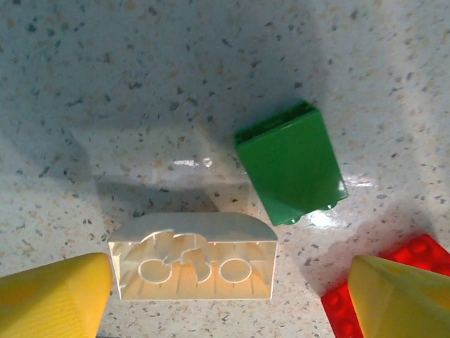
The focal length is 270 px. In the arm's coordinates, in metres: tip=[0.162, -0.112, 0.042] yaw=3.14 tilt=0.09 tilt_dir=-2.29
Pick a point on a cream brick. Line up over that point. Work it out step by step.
Cream brick: pixel (194, 257)
Spot straight below the gripper: (226, 241)
Error right in the image ≈ -0.013 m
Error up in the image ≈ -0.013 m
Image right, in the arm's axes = (cos(yaw), sin(yaw)) = (cos(3.14), sin(3.14)) = (-1.000, 0.002)
Image up, in the arm's axes = (-sin(yaw), cos(yaw)) = (-0.002, -1.000)
Move = error right · image right + error up · image up = -0.013 · (-1.000, 0.002) + (-0.013) · (-0.002, -1.000) = (0.013, 0.013) m
Goal = tip + move = (0.162, -0.112) + (0.013, 0.013) = (0.175, -0.099) m
Length of the move = √(0.013² + 0.013²) = 0.018 m
Lined up before the move (within 0.02 m)? 0.018 < 0.02, so yes
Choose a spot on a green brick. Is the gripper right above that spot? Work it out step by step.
Green brick: pixel (292, 172)
Spot straight below the gripper: (226, 241)
Error right in the image ≈ 0.025 m
Error up in the image ≈ 0.027 m
Image right, in the arm's axes = (cos(yaw), sin(yaw)) = (cos(3.14), sin(3.14)) = (-1.000, 0.002)
Image up, in the arm's axes = (-sin(yaw), cos(yaw)) = (-0.002, -1.000)
Move = error right · image right + error up · image up = 0.025 · (-1.000, 0.002) + 0.027 · (-0.002, -1.000) = (-0.025, -0.027) m
Goal = tip + move = (0.162, -0.112) + (-0.025, -0.027) = (0.137, -0.139) m
Length of the move = √((-0.025)² + (-0.027)²) = 0.037 m
Lined up (within 0.02 m)? 0.037 ≥ 0.02, so no
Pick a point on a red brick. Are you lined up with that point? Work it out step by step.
Red brick: pixel (340, 305)
Spot straight below the gripper: (226, 241)
Error right in the image ≈ 0.056 m
Error up in the image ≈ -0.047 m
Image right, in the arm's axes = (cos(yaw), sin(yaw)) = (cos(3.14), sin(3.14)) = (-1.000, 0.002)
Image up, in the arm's axes = (-sin(yaw), cos(yaw)) = (-0.002, -1.000)
Move = error right · image right + error up · image up = 0.056 · (-1.000, 0.002) + (-0.047) · (-0.002, -1.000) = (-0.056, 0.047) m
Goal = tip + move = (0.162, -0.112) + (-0.056, 0.047) = (0.106, -0.065) m
Length of the move = √((-0.056)² + 0.047²) = 0.073 m
Lined up (within 0.02 m)? 0.073 ≥ 0.02, so no
